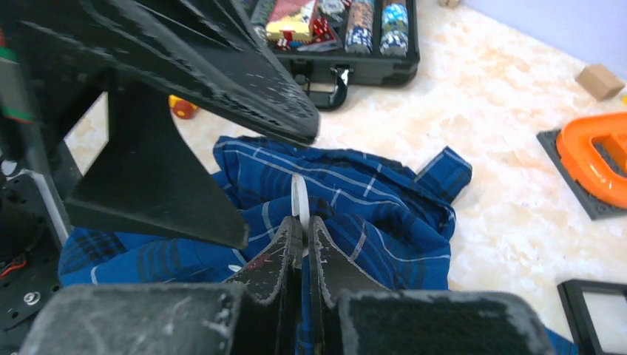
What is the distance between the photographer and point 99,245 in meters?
0.27

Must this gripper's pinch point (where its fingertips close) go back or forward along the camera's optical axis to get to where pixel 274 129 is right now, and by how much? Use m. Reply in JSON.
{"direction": "back", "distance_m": 0.051}

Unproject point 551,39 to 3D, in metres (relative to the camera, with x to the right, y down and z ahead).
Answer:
(0.398, -0.235, 0.529)

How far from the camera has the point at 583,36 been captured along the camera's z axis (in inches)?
19.48

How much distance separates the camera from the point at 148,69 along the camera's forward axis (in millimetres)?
84

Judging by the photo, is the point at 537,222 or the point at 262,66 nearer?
the point at 262,66

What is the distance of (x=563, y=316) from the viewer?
1.016 ft

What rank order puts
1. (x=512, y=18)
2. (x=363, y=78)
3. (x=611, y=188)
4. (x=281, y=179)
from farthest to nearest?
(x=512, y=18)
(x=363, y=78)
(x=611, y=188)
(x=281, y=179)

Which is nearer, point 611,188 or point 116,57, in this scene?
point 116,57

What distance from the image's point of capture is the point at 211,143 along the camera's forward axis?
44.7 centimetres

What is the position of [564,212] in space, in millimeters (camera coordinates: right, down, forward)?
(292, 38, 369)

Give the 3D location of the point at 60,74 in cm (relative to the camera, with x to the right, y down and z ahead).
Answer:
(-8.1, -3.4, 10.1)

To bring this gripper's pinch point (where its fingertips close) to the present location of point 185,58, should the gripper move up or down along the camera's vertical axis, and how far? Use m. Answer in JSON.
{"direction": "up", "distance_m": 0.054}

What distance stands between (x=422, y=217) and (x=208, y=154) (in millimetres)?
286

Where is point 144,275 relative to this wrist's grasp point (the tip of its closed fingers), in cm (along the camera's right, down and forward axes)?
(-12.0, 5.0, 8.4)

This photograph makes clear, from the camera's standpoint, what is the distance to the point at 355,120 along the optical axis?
460 millimetres

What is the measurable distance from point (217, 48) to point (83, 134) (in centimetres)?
48.4

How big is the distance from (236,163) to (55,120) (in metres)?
0.24

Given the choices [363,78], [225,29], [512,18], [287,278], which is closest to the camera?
[287,278]

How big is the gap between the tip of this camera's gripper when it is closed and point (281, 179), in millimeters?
180

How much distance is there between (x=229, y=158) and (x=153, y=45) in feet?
0.90

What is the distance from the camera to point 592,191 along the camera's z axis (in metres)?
0.36

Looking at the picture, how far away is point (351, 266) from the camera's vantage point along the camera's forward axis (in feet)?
0.29

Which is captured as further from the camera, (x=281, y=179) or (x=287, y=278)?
(x=281, y=179)

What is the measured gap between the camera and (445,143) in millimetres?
430

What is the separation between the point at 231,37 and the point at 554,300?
0.38 meters

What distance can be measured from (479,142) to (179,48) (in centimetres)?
42.9
